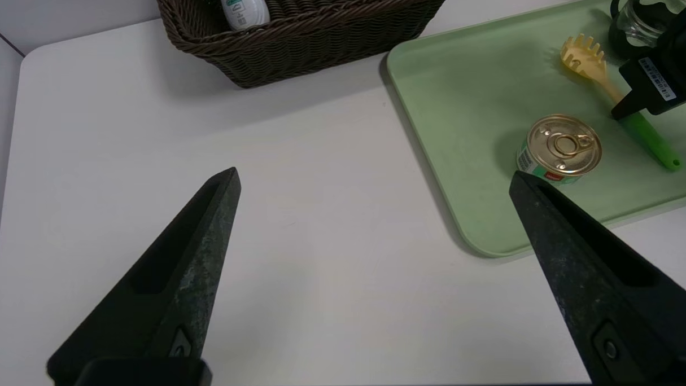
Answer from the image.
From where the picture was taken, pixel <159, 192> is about 15 inches away.
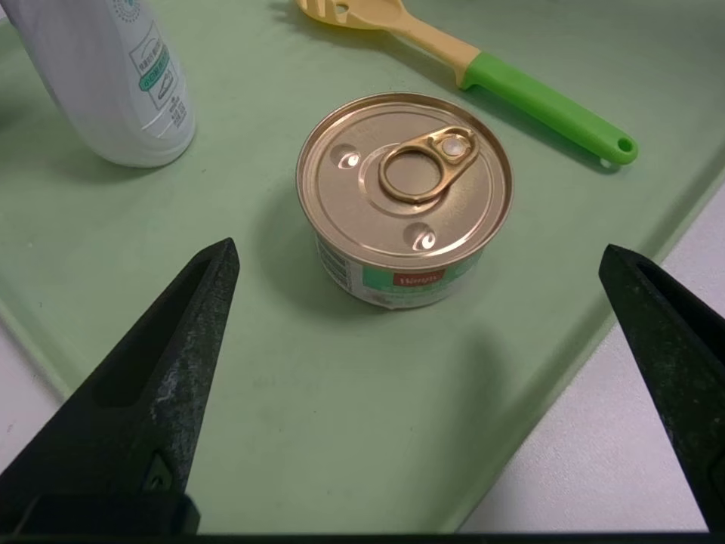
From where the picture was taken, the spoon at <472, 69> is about 8 inches away.
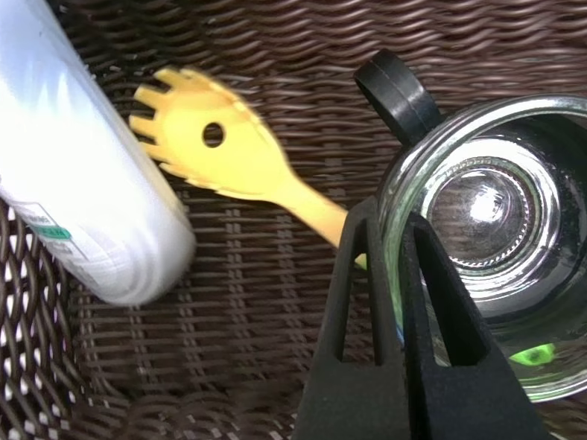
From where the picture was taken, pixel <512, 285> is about 5 inches away.
